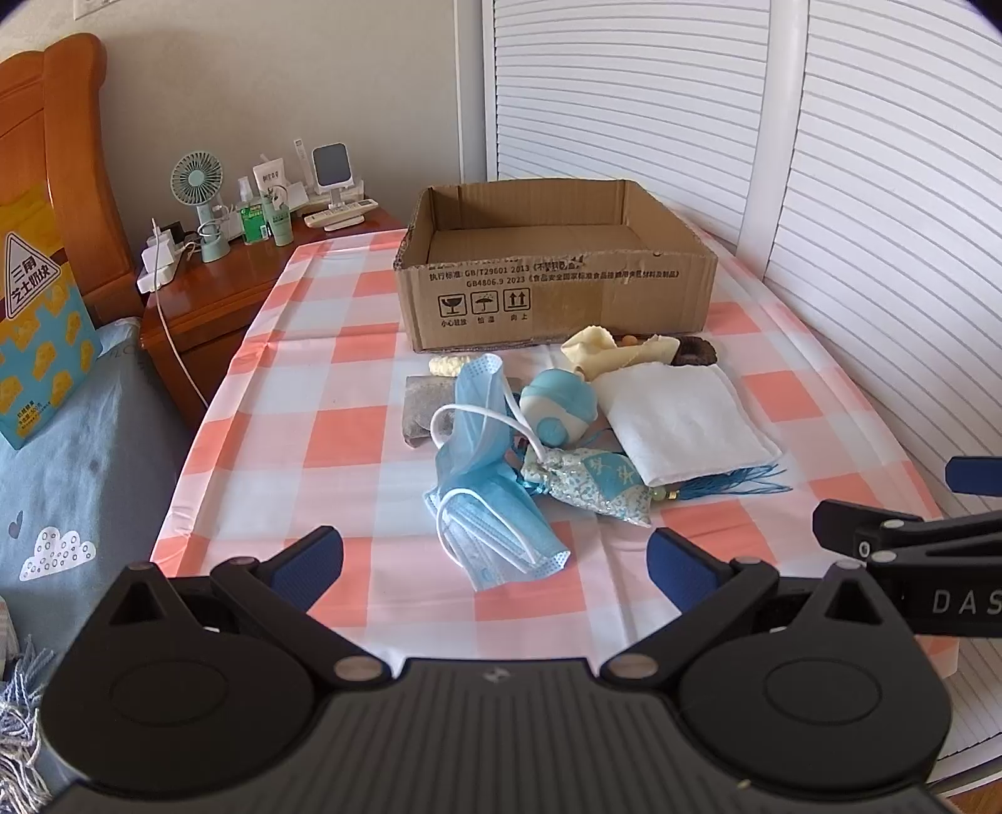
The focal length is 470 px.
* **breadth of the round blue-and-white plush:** 44 millimeters
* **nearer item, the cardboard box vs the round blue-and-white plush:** the round blue-and-white plush
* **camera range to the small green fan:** 629 millimeters
